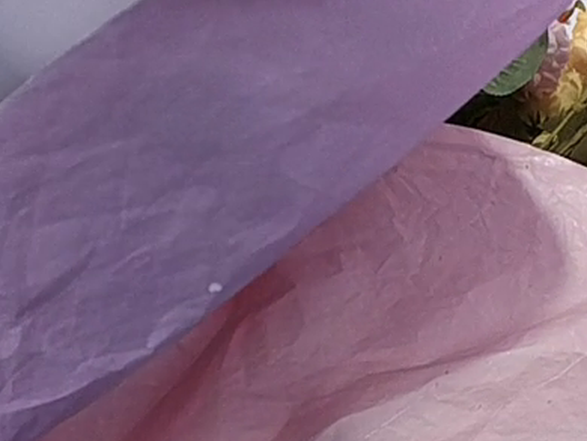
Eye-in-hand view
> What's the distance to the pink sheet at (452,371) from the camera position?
About 0.159 metres.
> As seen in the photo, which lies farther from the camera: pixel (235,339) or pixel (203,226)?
Pixel (235,339).
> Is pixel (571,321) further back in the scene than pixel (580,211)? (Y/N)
N.
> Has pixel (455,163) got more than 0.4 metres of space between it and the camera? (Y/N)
N.
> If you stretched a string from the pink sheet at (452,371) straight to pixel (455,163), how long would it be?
About 0.095 metres.
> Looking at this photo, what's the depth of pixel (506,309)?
About 0.173 metres.
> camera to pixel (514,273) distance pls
About 0.182 metres.
